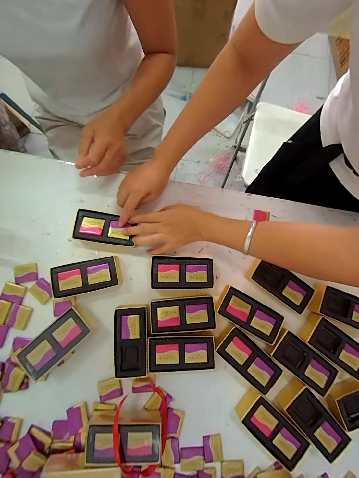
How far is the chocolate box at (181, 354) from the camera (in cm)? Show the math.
Opposite edges: (148, 355), (214, 352)
Actual size: about 11.8 cm
Size in pixels = sqrt((214 - 148)^2 + (355 - 352)^2) = 66 px
Focal length: about 200 px
Depth = focal length * actual size / size in pixels = 200 * 11.8 / 66 = 35.8 cm
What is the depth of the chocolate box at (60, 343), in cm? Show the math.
Opposite edges: (24, 370), (89, 312)
Actual size: about 14.9 cm
Size in pixels = sqrt((89 - 24)^2 + (370 - 312)^2) = 87 px
Depth = focal length * actual size / size in pixels = 200 * 14.9 / 87 = 34.3 cm
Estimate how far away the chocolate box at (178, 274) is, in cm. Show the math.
Opposite edges: (151, 272), (213, 272)
Actual size: about 11.8 cm
Size in pixels = 213 - 151 = 62 px
Depth = focal length * actual size / size in pixels = 200 * 11.8 / 62 = 38.1 cm
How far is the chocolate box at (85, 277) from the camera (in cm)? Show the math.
Opposite edges: (51, 283), (117, 270)
Actual size: about 12.3 cm
Size in pixels = sqrt((117 - 51)^2 + (283 - 270)^2) = 67 px
Depth = focal length * actual size / size in pixels = 200 * 12.3 / 67 = 36.7 cm
